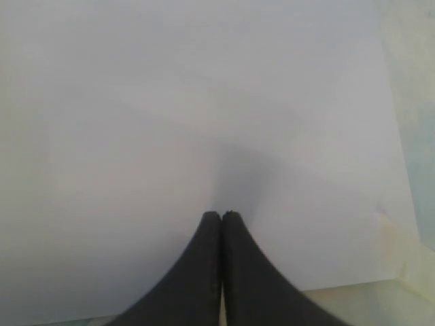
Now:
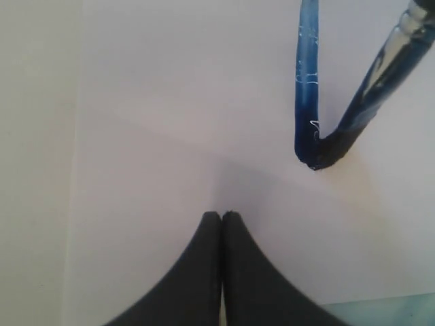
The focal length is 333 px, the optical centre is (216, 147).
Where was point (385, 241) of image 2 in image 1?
out of view
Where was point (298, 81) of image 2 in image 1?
out of view
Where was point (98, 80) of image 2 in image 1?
out of view
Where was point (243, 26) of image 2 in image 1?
out of view
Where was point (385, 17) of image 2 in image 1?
out of view
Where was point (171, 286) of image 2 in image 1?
on the gripper
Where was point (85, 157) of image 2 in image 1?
out of view
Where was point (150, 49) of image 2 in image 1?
out of view
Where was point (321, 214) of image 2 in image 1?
out of view
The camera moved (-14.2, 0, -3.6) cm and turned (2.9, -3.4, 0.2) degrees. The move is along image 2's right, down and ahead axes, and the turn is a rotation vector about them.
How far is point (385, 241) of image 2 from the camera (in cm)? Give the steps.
Same point in image 1: out of view, so can't triangulate
Estimated depth ≈ 14.6 cm
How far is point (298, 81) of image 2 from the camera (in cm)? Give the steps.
Same point in image 1: out of view, so can't triangulate
Estimated depth ≈ 16.4 cm
